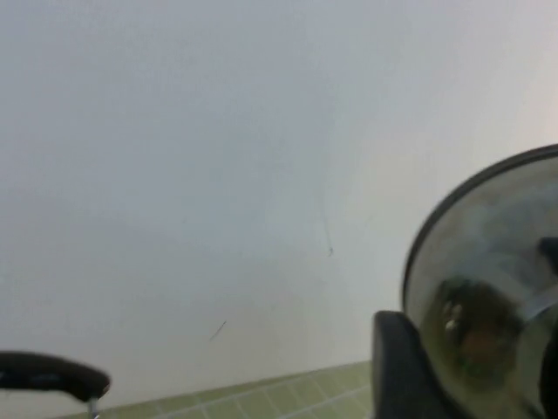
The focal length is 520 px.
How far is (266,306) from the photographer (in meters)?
0.548

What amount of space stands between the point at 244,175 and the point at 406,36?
0.189m

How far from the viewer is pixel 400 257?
67.8 cm

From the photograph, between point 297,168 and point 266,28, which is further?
point 297,168

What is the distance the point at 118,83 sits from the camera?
0.321 m

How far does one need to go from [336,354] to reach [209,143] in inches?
16.82

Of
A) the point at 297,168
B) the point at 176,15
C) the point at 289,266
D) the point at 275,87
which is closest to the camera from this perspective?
the point at 176,15

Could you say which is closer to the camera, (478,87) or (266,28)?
(266,28)

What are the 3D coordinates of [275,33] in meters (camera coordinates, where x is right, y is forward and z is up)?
(0.000, 0.374, 0.129)

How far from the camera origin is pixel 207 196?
0.415 meters

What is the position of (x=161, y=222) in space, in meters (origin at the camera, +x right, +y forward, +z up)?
(-0.086, 0.399, -0.004)

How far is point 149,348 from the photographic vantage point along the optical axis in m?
0.471

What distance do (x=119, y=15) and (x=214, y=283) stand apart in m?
0.251

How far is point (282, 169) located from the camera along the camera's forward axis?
45.2 cm

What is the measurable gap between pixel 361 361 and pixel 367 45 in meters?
0.491

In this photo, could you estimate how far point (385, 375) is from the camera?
0.273ft

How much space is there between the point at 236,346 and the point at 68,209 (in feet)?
0.888

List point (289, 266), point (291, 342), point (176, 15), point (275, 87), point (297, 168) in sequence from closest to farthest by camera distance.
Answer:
point (176, 15) → point (275, 87) → point (297, 168) → point (289, 266) → point (291, 342)

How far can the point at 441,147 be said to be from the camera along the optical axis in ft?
1.940

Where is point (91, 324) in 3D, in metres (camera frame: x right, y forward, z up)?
(-0.143, 0.412, -0.084)

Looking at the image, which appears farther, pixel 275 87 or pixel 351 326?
pixel 351 326

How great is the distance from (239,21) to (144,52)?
0.230 ft

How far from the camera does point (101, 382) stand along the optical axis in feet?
0.918
